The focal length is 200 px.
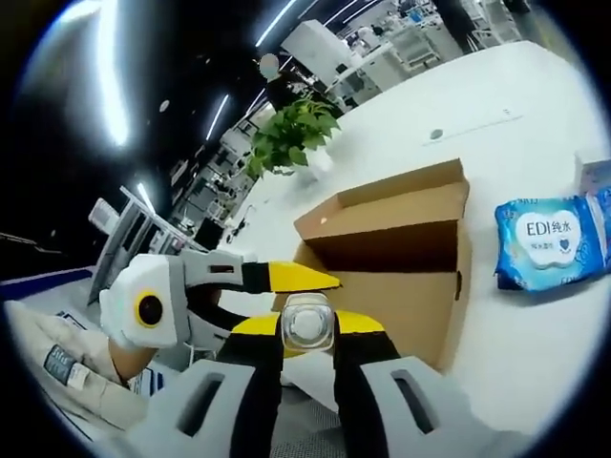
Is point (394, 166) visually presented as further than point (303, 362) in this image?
Yes

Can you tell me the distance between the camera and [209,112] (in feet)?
13.868

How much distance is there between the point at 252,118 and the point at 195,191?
298.2 centimetres

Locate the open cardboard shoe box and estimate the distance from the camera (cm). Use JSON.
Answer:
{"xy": [401, 253], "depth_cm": 27.3}

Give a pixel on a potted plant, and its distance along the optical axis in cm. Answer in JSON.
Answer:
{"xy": [296, 134], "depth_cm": 60.9}

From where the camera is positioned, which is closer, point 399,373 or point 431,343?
point 399,373

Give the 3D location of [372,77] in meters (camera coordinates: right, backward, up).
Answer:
(0.983, -2.269, 2.198)

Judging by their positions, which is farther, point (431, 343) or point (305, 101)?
point (305, 101)

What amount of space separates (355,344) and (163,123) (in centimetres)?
474.1

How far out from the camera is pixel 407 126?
0.496 m

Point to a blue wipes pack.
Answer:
(552, 243)

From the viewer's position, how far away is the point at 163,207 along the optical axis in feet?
17.013

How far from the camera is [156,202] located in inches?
186.82

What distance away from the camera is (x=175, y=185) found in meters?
5.401

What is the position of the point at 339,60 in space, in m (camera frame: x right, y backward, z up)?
(0.807, -3.650, 4.057)

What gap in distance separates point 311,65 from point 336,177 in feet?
17.270

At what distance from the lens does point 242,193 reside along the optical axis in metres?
6.070

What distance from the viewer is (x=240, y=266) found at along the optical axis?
138 millimetres

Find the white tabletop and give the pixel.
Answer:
[535,143]

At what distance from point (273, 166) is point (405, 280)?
56.4cm

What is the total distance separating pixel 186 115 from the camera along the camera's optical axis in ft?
11.618
